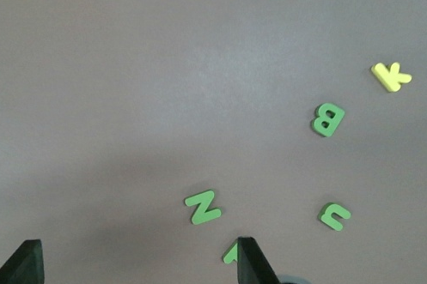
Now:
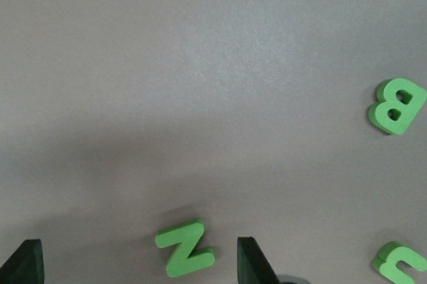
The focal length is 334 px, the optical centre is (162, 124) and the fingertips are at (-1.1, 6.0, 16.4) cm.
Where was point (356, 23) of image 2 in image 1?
[302, 70]
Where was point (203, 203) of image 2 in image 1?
[213, 179]
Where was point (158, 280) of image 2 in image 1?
[186, 228]
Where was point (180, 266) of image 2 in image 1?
[201, 217]
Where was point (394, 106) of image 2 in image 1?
[325, 120]
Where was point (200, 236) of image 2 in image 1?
[212, 199]
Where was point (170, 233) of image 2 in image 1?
[194, 197]
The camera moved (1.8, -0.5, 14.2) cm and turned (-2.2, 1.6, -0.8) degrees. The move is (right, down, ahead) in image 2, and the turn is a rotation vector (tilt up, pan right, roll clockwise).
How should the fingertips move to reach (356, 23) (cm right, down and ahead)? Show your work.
Same point in image 1: (302, 70)
Lens distortion: small
Without the rotation = (302, 70) rotated by (2.2, -1.6, 0.8) degrees = (293, 59)
Disparity in x = 293 - 356 = -63 px
Pixels from centre = 293 - 162 = 131 px
Depth = (focal length * move right - pixels from centre * move ahead) / disparity = (334 * 1.8 - 131 * 14.2) / (-63) = (601.2 - 1860.2) / (-63) = -1259 / (-63) = 20.0 cm
Right of the camera ~ 11.8 cm
Down from the camera ~ -6.1 cm
From the fingertips = (right, down, depth) - fingertips = (11.8, -6.1, 20.0) - (-1.1, 6.0, 16.4) = (12.9, -12.1, 3.6) cm
If I closed now, would that point be between the fingertips? no
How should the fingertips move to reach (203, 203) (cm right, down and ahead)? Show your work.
Same point in image 1: (213, 179)
Lens distortion: small
Without the rotation = (213, 179) rotated by (2.2, -1.6, 0.8) degrees = (203, 166)
Disparity in y = 166 - 203 = -37 px
Pixels from centre = 166 - 124 = 42 px
Depth = (focal length * move down - pixels from centre * move ahead) / disparity = (334 * (-0.5) - 42 * 14.2) / (-37) = (-167 - 596.4) / (-37) = -763.4 / (-37) = 20.6 cm
Right of the camera = (x - centre x) * depth / focal length = (203 - 162) * 20.6 / 334 = 2.5 cm
Down from the camera = (y - centre y) * depth / focal length = (203 - 124) * 20.6 / 334 = 4.9 cm
From the fingertips = (right, down, depth) - fingertips = (2.5, 4.9, 20.6) - (-1.1, 6.0, 16.4) = (3.6, -1.1, 4.2) cm
If I closed now, would that point be between the fingertips? no
